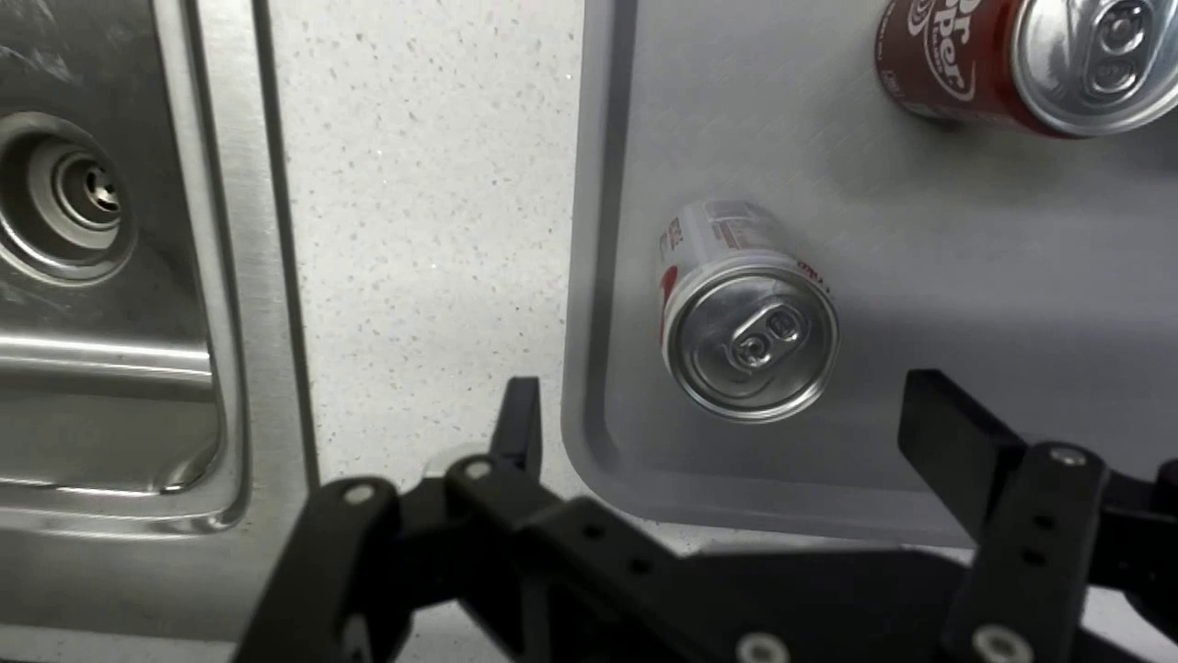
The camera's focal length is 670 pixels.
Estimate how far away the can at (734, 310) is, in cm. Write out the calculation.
Physical size ≈ 5.2 cm
Endpoints: (660, 314), (833, 307)
Size in the image = sqrt((833 - 660)^2 + (314 - 307)^2) = 173 px
Depth = focal length * physical size / size in the image = 670 * 5.2 / 173 = 20.1 cm
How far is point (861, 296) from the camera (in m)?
0.310
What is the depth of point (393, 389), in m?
0.338
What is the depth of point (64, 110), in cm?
41.6
